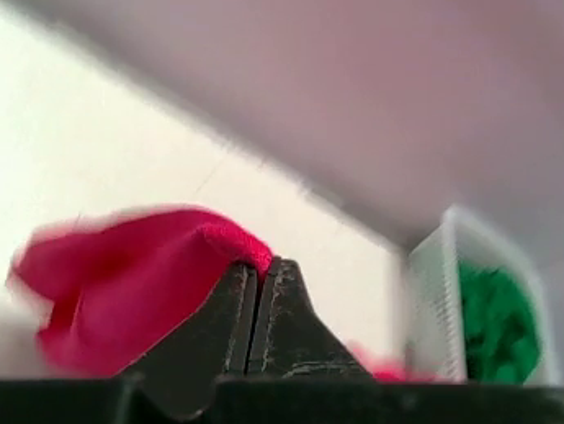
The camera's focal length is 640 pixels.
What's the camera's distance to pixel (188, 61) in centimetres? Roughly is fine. 73 centimetres
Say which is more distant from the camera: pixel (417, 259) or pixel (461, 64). pixel (417, 259)
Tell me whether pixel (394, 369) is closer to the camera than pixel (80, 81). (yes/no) no
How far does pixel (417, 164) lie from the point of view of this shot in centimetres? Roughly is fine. 86 centimetres
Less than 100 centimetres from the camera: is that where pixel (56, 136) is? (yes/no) yes
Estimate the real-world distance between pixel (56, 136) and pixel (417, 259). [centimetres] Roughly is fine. 55 centimetres
